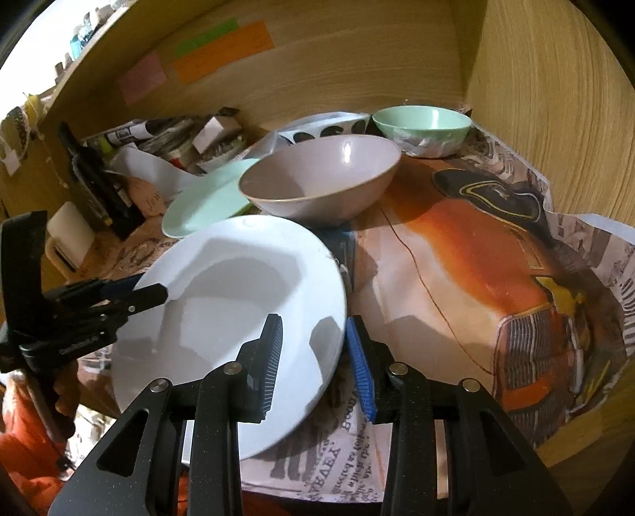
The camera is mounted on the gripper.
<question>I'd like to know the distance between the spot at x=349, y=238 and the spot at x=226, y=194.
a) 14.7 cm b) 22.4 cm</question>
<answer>b)</answer>
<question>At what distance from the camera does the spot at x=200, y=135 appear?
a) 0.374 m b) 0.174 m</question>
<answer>a)</answer>
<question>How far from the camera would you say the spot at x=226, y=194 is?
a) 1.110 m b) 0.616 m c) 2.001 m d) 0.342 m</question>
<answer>d)</answer>
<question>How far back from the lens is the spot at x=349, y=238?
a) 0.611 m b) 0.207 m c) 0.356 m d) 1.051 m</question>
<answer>b)</answer>
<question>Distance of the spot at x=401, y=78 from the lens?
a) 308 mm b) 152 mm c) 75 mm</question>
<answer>a)</answer>
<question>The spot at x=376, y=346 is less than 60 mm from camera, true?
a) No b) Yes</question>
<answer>a)</answer>
